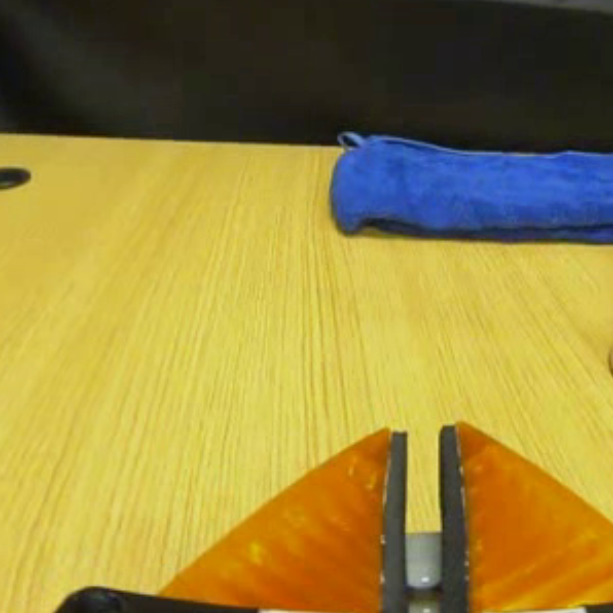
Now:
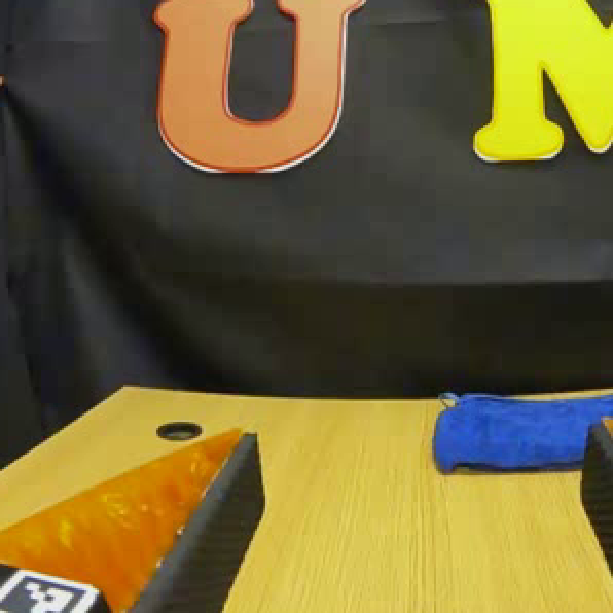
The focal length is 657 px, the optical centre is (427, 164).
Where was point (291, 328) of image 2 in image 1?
[154, 55]
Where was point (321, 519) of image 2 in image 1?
[171, 297]
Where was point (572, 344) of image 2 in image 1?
[503, 94]
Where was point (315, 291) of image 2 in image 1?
[190, 6]
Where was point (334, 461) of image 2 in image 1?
[196, 217]
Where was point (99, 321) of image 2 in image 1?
out of view
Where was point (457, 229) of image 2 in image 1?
out of view
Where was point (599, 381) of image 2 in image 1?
[537, 143]
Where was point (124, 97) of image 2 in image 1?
out of view
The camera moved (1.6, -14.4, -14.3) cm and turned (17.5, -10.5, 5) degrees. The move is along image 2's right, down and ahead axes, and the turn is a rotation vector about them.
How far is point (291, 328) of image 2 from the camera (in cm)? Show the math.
Match in image 1: (154, 55)
Lens distortion: too large to triangulate
Depth by eye ≈ 79.6 cm
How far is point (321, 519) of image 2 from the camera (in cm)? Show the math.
Match in image 1: (171, 297)
Lens distortion: too large to triangulate
Depth by eye ≈ 47.9 cm
